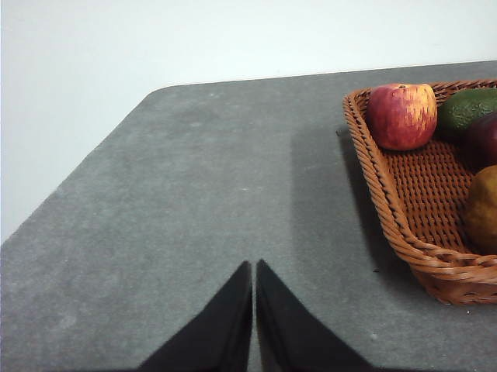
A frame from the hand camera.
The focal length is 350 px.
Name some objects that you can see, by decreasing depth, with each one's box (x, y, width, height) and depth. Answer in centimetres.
1. green avocado: [437, 88, 60, 55]; 36.4 cm
2. red apple: [367, 83, 70, 67]; 34.9 cm
3. red apple: [464, 112, 33, 57]; 32.1 cm
4. brown wicker basket: [343, 80, 154, 224]; 31.8 cm

